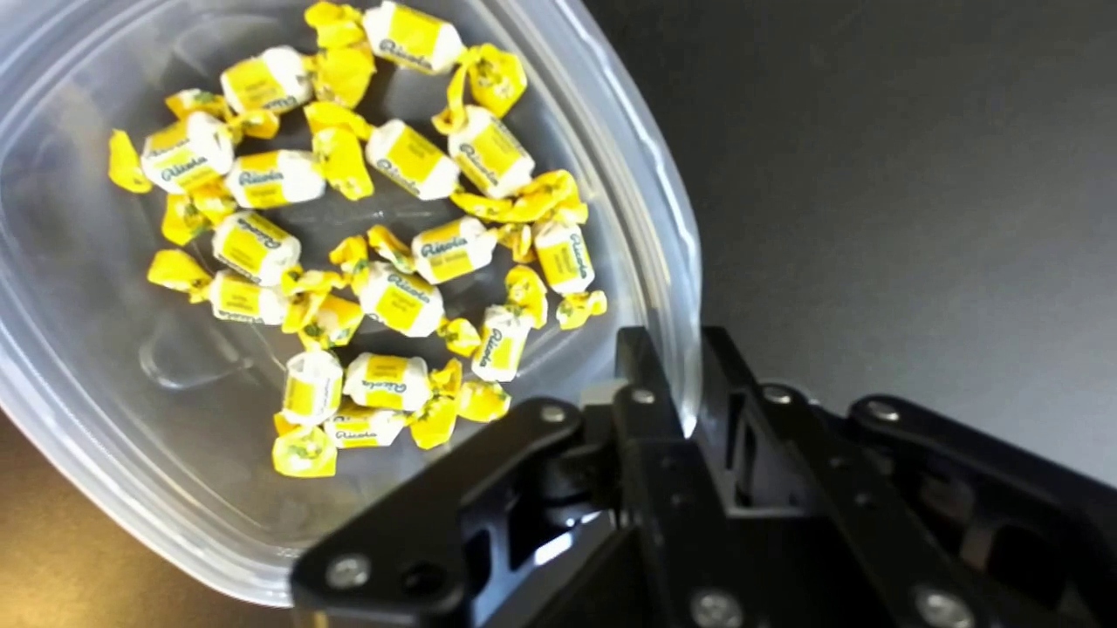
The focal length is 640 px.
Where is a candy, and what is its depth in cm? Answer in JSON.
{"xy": [409, 162], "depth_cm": 18.2}
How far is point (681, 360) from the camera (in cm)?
17.8
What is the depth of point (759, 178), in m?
0.210
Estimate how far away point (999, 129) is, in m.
0.204
